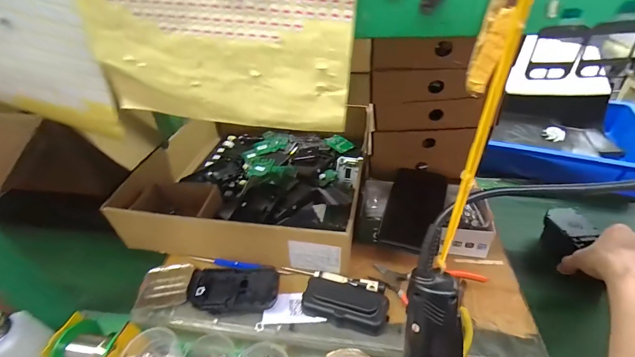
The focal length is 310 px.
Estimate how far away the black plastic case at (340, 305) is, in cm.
39.8
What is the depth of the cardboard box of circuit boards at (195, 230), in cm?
57.5
